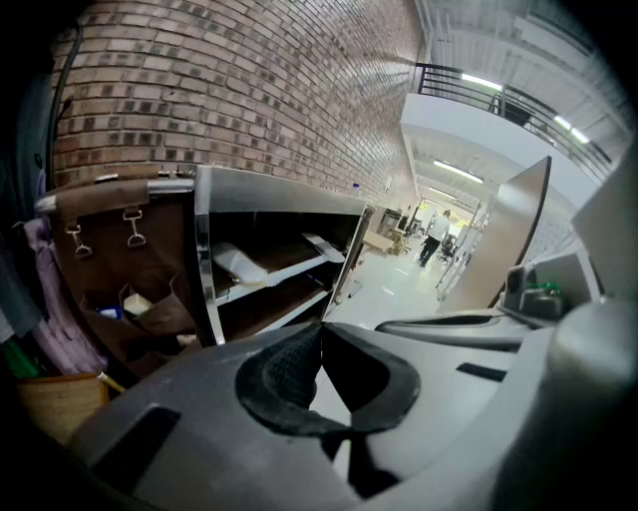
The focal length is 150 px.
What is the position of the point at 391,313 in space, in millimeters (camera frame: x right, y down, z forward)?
(898, 775, 1746)

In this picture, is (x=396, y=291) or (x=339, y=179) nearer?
(x=339, y=179)

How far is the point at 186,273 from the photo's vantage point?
0.252 metres

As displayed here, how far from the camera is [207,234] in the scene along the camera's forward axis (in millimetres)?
238

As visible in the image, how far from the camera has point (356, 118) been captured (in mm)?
1096

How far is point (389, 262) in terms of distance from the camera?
3279 millimetres

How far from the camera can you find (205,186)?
0.200 metres

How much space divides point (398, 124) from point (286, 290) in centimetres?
288.8

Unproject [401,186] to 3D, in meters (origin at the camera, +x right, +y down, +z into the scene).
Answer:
(2.148, -1.800, 3.561)

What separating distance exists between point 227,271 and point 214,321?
159 millimetres

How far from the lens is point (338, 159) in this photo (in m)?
1.208

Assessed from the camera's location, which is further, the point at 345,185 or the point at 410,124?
the point at 410,124

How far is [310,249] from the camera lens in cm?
77.0

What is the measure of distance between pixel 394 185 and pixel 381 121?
177.7 centimetres

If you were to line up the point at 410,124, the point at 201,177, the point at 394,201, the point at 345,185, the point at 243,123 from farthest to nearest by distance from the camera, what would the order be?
1. the point at 394,201
2. the point at 410,124
3. the point at 345,185
4. the point at 243,123
5. the point at 201,177

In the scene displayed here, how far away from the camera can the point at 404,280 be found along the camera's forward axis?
8.765 ft

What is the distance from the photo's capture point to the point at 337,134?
1036mm

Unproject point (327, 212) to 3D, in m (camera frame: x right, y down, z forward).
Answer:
(0.023, -0.144, 0.513)

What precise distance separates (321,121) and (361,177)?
0.956 meters

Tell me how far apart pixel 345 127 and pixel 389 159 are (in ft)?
4.935

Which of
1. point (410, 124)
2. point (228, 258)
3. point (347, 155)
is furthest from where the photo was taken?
point (410, 124)

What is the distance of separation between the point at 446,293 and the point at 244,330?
328.0 centimetres

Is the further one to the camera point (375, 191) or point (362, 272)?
point (362, 272)
